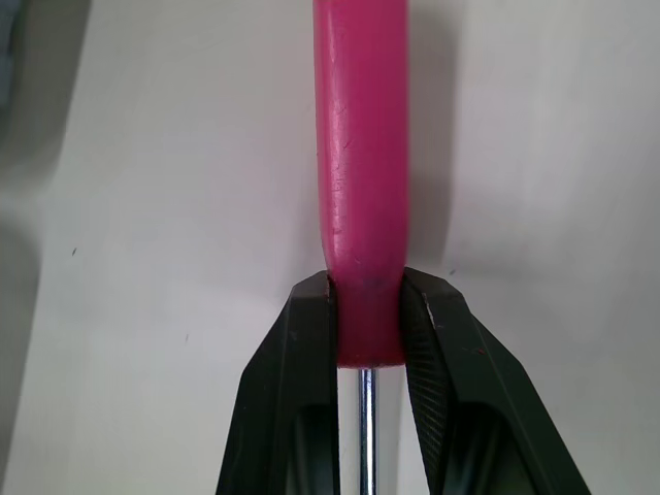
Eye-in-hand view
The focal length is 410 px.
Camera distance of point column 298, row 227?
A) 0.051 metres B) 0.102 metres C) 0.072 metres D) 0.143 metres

B)

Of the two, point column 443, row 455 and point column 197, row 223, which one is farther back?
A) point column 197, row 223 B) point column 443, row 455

A)

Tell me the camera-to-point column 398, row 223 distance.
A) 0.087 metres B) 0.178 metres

A)

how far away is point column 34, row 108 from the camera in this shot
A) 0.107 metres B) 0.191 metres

A)

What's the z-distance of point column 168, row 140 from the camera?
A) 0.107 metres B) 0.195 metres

A)

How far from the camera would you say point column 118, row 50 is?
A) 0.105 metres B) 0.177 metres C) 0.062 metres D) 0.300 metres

A)

